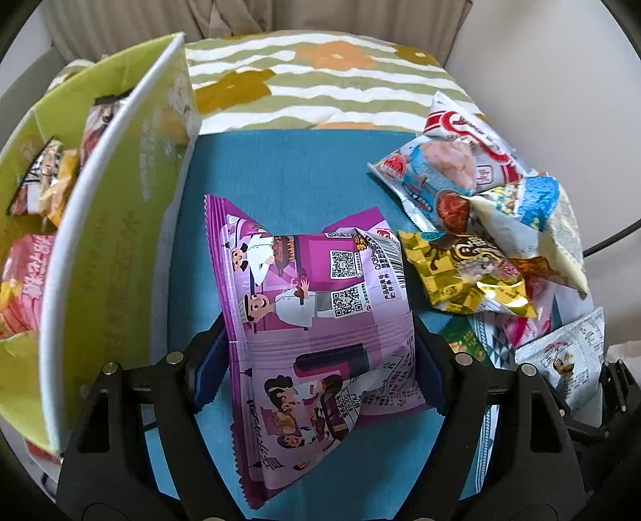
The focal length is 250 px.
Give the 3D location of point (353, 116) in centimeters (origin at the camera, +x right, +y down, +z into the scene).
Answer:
(8.0, -31.8, 53.5)

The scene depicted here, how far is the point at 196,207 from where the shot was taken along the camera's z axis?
0.665ft

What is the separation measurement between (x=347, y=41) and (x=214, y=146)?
0.900 m

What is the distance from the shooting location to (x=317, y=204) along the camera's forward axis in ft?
0.685

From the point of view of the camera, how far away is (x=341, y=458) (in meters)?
0.130

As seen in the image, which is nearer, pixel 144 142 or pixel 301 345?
pixel 301 345

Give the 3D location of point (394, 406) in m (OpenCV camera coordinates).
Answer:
(0.033, 0.072, 0.092)

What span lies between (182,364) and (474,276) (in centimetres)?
16.7

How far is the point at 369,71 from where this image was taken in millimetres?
647

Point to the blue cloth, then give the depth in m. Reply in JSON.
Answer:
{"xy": [289, 176], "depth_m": 0.220}

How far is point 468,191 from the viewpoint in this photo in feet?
0.510

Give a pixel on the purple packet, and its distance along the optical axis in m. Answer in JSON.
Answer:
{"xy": [317, 321], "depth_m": 0.083}

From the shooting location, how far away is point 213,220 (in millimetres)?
100

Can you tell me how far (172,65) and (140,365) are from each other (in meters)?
0.222

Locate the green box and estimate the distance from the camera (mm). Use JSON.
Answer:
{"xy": [120, 225], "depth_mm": 106}

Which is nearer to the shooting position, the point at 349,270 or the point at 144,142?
the point at 349,270

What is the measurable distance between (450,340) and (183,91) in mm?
317

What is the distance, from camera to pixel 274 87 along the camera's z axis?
565 mm

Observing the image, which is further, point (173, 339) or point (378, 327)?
point (173, 339)

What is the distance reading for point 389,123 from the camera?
1.746 feet
